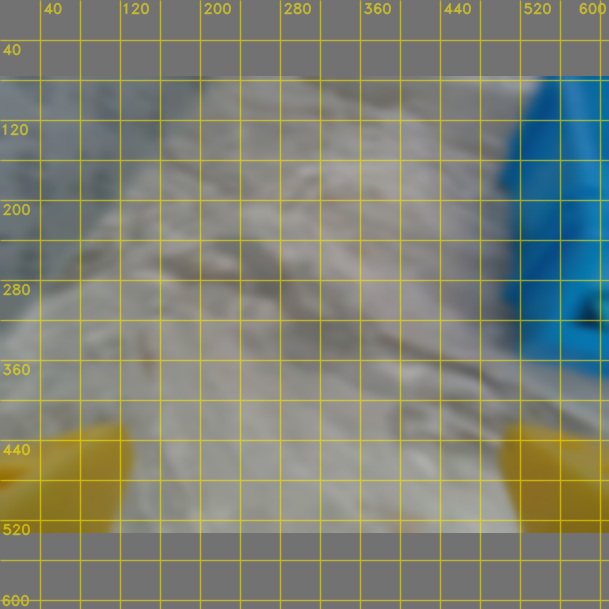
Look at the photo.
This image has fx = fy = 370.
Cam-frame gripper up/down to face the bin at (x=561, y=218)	Up
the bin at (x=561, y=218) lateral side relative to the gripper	Right
